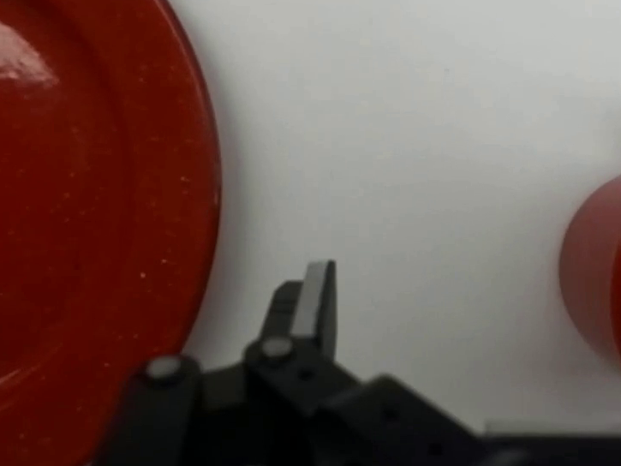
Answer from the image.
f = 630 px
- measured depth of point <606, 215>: 190 mm
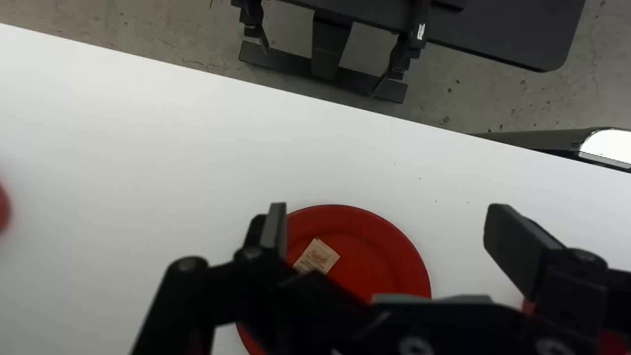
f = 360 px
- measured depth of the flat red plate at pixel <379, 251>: 481 mm
